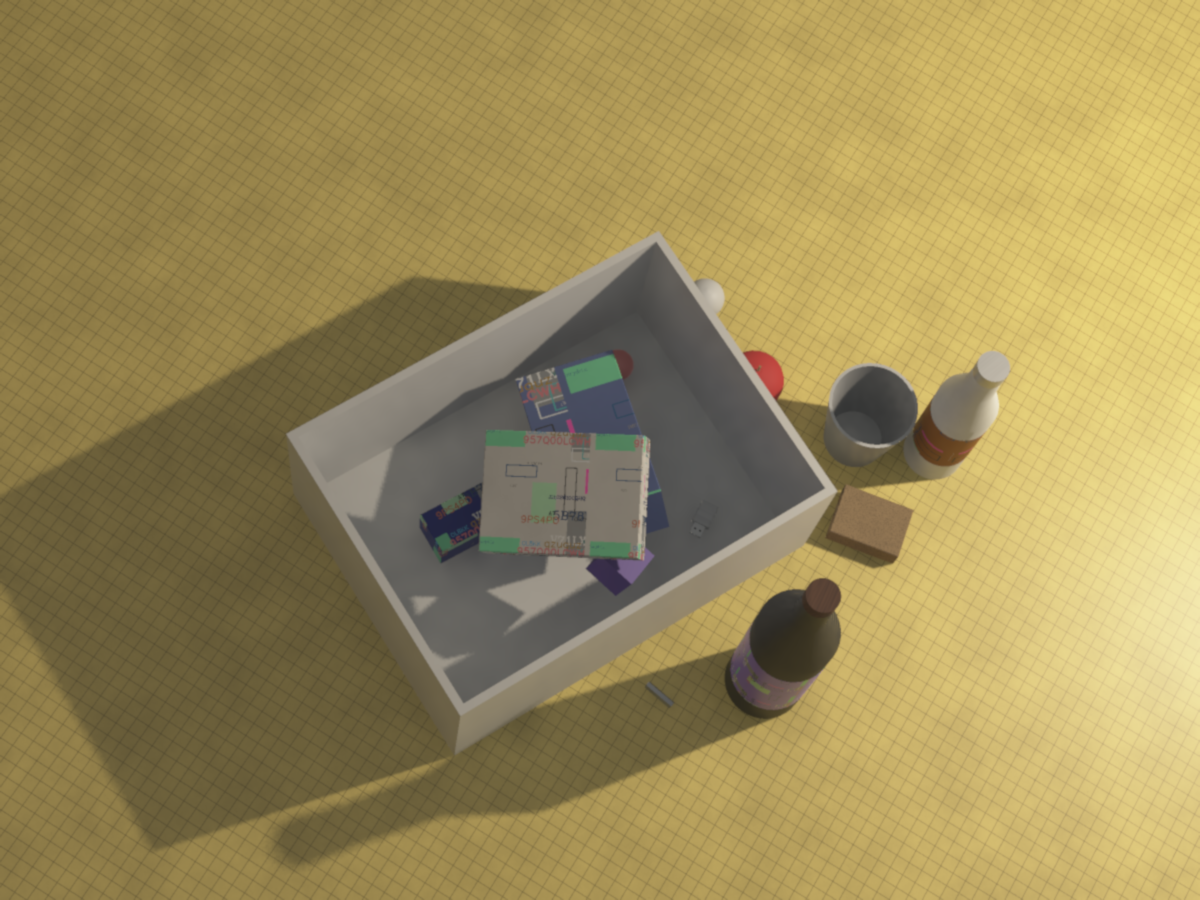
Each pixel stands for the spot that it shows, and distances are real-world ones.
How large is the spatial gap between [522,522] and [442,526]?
0.474ft

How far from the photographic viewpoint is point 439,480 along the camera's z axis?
2.112 meters

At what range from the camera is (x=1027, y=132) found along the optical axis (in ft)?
7.570

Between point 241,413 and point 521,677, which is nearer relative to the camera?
point 521,677

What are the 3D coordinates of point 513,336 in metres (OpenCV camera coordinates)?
(-0.081, -0.107, 2.038)

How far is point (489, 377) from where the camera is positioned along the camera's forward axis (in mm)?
2104

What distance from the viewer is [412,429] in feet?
6.916

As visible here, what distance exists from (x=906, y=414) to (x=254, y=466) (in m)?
0.635

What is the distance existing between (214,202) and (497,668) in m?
0.560

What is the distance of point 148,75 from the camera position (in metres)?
2.232

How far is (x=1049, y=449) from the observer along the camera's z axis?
2.187 metres

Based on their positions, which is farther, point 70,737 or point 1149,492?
point 1149,492

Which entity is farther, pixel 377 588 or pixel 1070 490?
pixel 1070 490

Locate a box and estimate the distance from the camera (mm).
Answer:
[564,494], 1931 mm

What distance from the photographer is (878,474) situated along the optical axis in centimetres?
216.1

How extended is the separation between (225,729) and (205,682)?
0.161ft

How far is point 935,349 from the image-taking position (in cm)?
221.2

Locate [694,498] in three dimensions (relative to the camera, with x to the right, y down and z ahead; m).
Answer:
(0.093, 0.048, 2.131)
